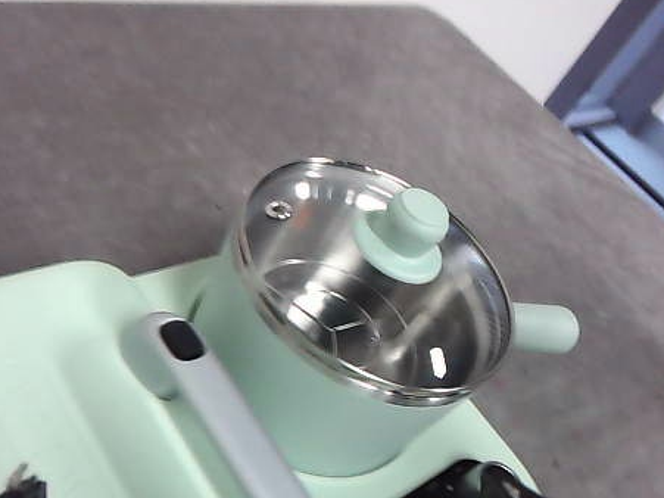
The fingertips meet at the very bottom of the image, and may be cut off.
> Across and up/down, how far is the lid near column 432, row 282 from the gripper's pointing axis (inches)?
Right 3 inches; down 1 inch
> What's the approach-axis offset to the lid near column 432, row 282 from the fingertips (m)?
Roughly 0.24 metres
